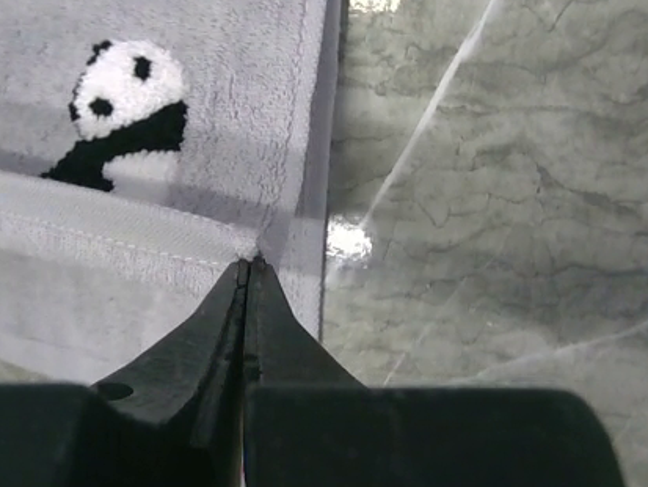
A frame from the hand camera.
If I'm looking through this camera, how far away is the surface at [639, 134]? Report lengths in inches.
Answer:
7 inches.
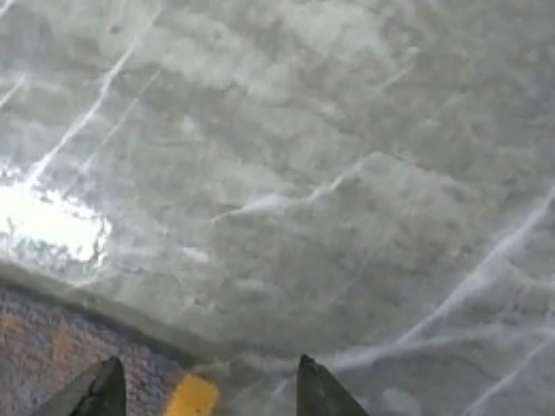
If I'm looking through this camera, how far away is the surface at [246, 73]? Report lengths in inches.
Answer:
6 inches.
